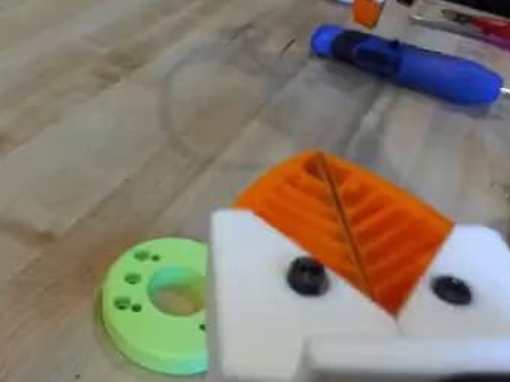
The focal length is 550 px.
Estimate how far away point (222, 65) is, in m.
0.610
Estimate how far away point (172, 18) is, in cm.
69.6
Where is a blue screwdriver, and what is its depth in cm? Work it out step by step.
Position in the image: (448, 76)
Opposite edges: (413, 89), (423, 49)
Size in the image = √((423 - 413)² + (89 - 49)²) = 41 px
True size ≈ 4.4 cm
Distance from the camera = focal length · true size / size in the image = 550 · 4.4 / 41 = 59.0 cm
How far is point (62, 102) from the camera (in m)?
0.514
